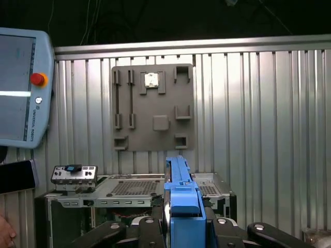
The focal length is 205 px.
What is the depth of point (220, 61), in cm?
51.5
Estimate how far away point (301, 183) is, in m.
0.51
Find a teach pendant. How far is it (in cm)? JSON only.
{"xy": [22, 86], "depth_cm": 50.6}
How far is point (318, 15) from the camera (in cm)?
129.0
